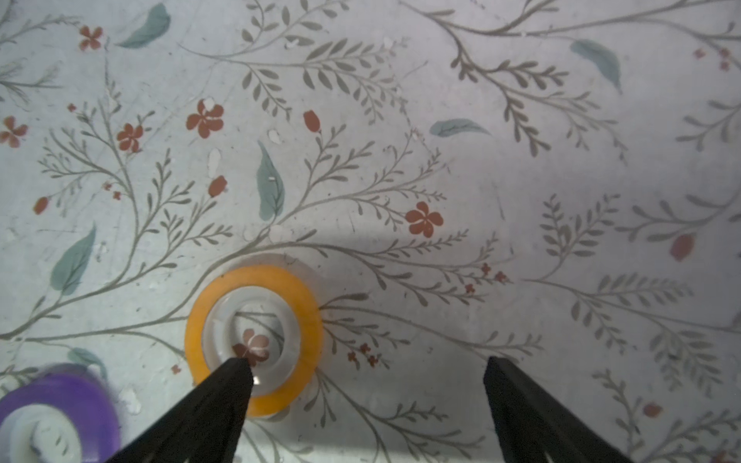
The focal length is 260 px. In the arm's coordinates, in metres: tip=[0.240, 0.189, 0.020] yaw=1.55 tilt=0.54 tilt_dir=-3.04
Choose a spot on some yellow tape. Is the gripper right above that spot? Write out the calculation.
Yellow tape: pixel (268, 277)
Where the gripper would land: (371, 359)
Error right in the image: about -0.044 m
Error up in the image: about 0.031 m
Image right, in the arm's axes = (cos(yaw), sin(yaw)) = (cos(1.55), sin(1.55)) = (0.021, 1.000)
Image up, in the arm's axes = (-sin(yaw), cos(yaw)) = (-1.000, 0.021)
Move = error right * image right + error up * image up = -0.044 * (0.021, 1.000) + 0.031 * (-1.000, 0.021) = (-0.032, -0.043) m
Target = tip + move = (0.240, 0.189) + (-0.032, -0.043) = (0.208, 0.146) m
Distance to move = sqrt((-0.032)^2 + (-0.043)^2) = 0.054 m
Lined up (within 0.02 m)? 0.054 >= 0.02, so no
